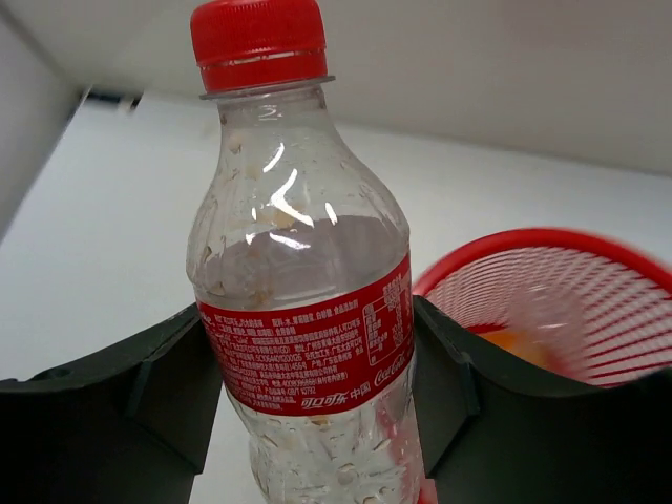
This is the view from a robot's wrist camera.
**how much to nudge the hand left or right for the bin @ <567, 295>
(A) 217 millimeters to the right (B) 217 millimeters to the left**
A

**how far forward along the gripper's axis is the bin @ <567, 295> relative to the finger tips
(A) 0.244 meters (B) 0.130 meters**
B

